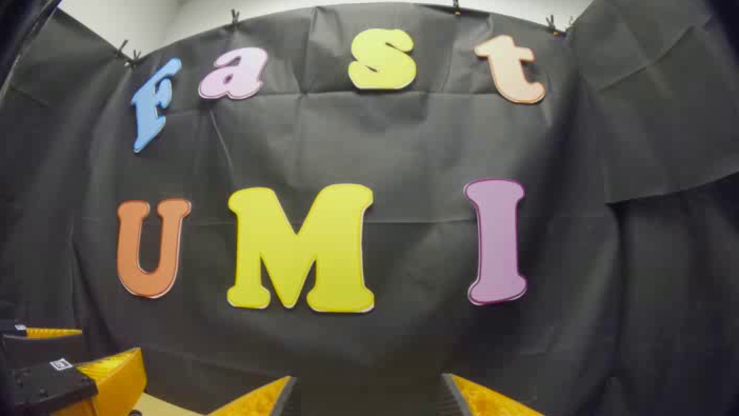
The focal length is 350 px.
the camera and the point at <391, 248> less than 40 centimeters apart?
Nope.
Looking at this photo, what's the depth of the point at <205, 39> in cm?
About 103.9 centimeters.
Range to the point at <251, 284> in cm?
Around 81.2 centimeters.
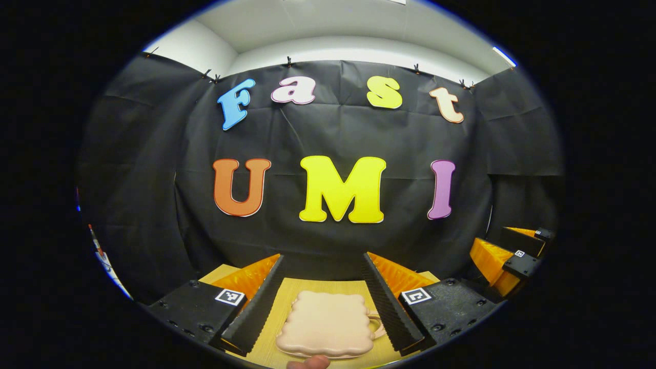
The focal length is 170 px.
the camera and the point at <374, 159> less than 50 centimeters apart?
Nope.
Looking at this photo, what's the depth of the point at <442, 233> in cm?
About 61.4 centimeters.
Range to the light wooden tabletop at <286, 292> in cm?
Around 50.0 centimeters.
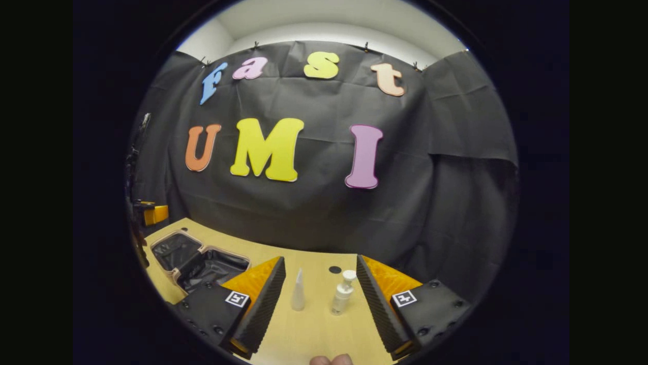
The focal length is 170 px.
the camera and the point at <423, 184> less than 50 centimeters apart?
Nope.
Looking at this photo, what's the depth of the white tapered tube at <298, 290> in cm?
About 39.0 centimeters.
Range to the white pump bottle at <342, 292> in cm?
Around 36.3 centimeters.
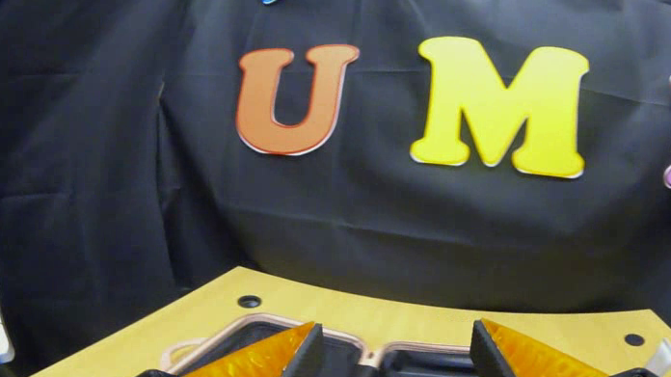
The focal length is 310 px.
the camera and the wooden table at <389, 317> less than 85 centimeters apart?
Yep.
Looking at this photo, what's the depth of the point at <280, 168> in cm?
About 66.0 centimeters.
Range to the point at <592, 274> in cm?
Around 43.9 centimeters.
